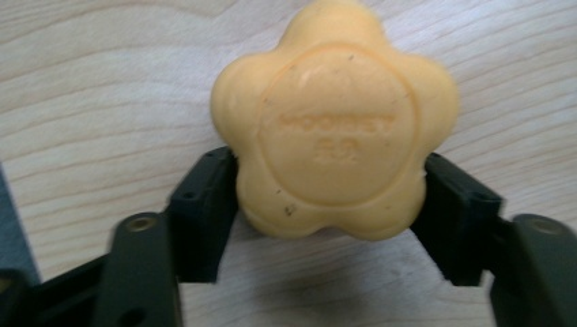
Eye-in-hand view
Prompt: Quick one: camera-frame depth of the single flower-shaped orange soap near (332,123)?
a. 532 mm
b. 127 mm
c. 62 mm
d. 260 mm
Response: c

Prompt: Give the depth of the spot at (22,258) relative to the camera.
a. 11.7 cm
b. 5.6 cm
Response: a

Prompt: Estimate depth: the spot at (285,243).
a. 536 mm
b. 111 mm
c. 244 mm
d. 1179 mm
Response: b

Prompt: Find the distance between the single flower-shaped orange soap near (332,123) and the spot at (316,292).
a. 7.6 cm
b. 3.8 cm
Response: a

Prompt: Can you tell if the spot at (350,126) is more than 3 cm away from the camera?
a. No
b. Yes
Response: b

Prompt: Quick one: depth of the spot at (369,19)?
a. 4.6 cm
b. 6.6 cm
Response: b

